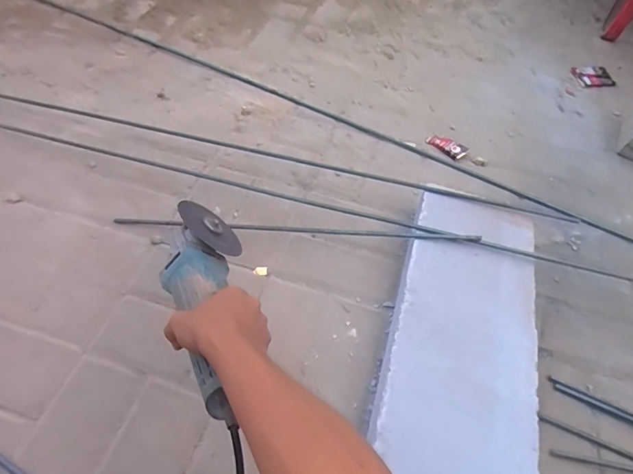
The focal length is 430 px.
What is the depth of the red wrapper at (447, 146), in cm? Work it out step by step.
Endpoints: (431, 136), (464, 156)
Physical span ≈ 8.3 cm
Span in pixels = √((464 - 431)² + (156 - 136)²) = 39 px
Depth = focal length × physical span / span in pixels = 430 × 8.3 / 39 = 91.5 cm
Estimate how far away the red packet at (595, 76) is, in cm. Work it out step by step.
Endpoints: (570, 69), (615, 84)
Physical span ≈ 12.3 cm
Span in pixels = √((615 - 570)² + (84 - 69)²) = 47 px
Depth = focal length × physical span / span in pixels = 430 × 12.3 / 47 = 112.5 cm
